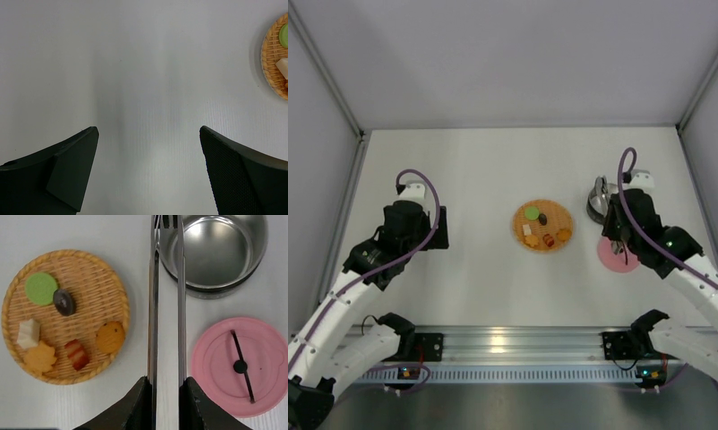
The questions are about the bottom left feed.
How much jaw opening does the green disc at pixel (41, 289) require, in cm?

Around 4 centimetres.

